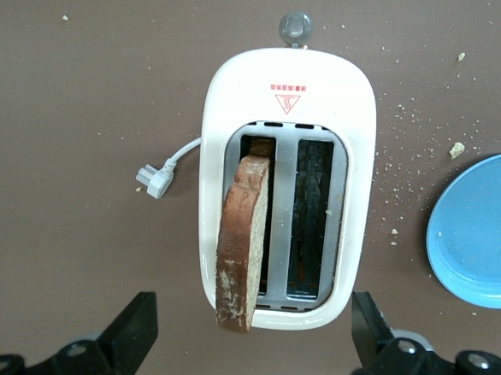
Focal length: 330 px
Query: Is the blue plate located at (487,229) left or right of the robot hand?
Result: Right
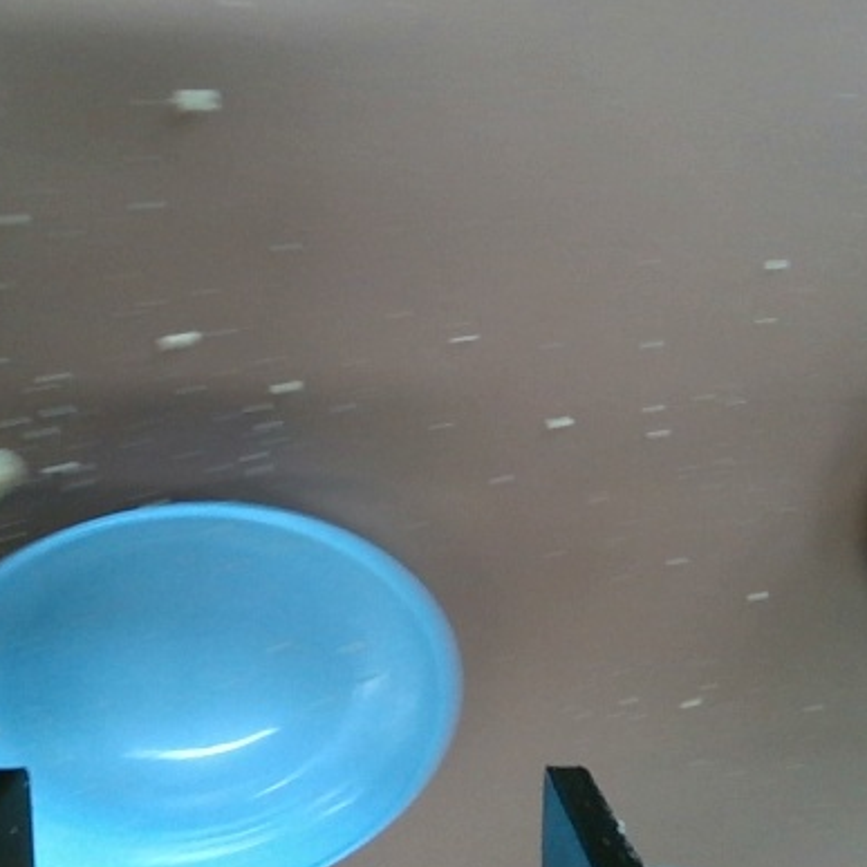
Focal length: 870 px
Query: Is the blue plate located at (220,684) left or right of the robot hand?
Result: Left
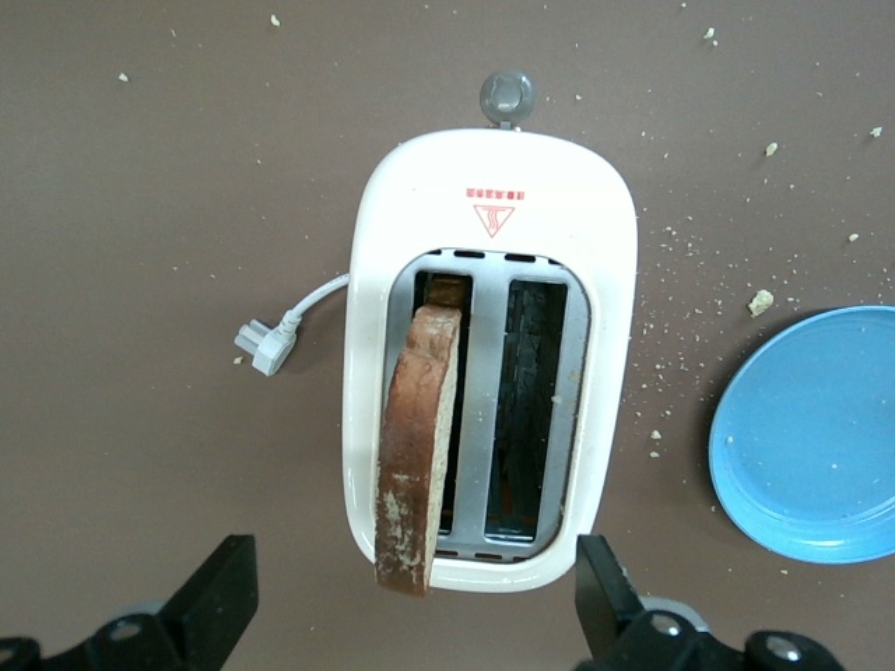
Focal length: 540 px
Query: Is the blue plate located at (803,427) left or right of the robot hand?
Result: Right
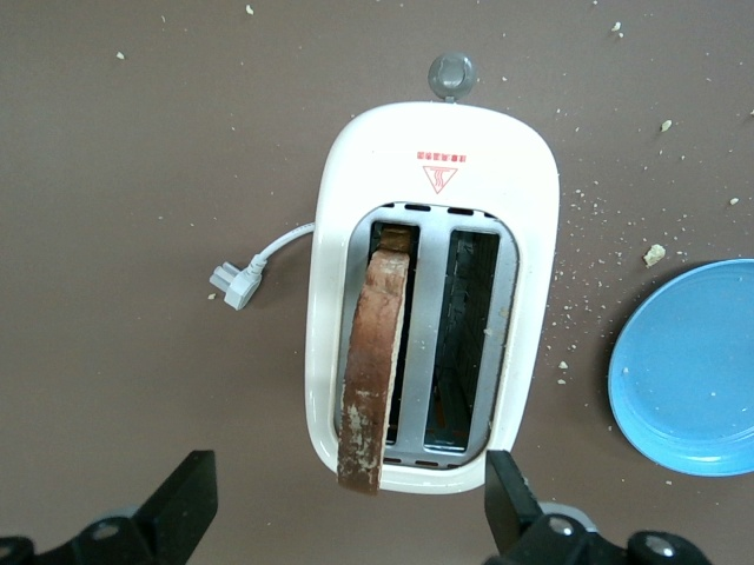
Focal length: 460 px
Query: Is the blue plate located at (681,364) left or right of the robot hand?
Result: Right
